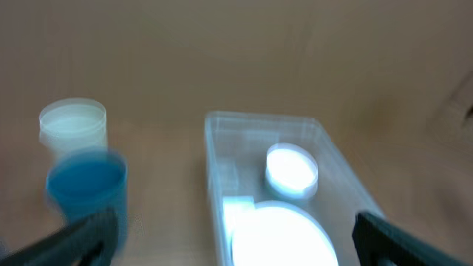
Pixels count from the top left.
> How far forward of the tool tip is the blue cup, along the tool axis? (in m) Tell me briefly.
Roughly 0.204 metres.
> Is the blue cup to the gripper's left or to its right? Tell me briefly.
Left, as far as I can tell.
